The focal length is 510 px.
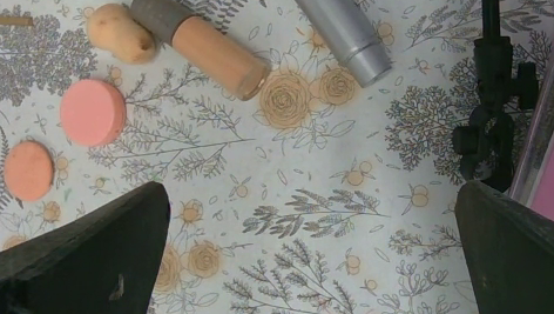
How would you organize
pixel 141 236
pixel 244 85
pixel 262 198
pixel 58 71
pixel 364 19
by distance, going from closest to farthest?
pixel 141 236
pixel 364 19
pixel 244 85
pixel 262 198
pixel 58 71

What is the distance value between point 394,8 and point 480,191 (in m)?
0.250

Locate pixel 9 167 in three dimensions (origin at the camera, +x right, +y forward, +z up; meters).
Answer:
(-0.237, 0.471, -0.009)

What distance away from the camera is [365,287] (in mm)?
364

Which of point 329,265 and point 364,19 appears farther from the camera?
point 329,265

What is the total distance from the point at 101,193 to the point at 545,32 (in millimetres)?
365

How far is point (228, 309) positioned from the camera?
40.5cm

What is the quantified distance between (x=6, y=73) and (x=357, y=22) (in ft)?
1.093

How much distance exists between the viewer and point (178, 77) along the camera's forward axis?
41.1cm

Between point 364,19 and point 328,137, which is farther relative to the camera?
point 328,137

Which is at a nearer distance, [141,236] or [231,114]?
[141,236]

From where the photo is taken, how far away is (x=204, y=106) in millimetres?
404

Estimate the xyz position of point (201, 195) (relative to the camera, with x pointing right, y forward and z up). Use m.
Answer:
(-0.059, 0.409, -0.030)

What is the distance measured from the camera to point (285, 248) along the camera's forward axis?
38.5 centimetres

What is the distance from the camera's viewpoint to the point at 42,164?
457 mm

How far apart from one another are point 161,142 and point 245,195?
0.085 metres

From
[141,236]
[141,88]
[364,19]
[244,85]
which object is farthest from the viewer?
[141,88]

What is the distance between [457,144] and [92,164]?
0.302 m

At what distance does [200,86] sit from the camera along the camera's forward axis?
1.329ft

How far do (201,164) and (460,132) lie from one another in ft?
0.662

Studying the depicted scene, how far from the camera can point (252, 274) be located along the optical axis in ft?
1.300

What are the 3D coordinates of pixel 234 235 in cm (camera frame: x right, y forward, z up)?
(-3.2, 40.0, -6.0)

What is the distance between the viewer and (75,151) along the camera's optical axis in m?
0.451
